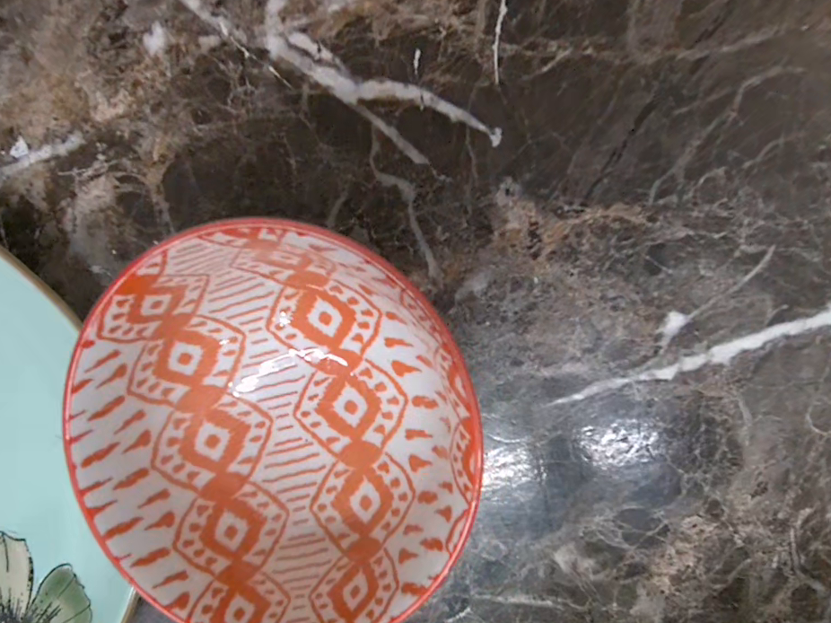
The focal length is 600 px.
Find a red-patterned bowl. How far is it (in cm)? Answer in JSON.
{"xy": [269, 408], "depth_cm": 18.9}
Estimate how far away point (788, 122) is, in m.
0.184
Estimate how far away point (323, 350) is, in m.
0.186
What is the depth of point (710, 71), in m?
0.184
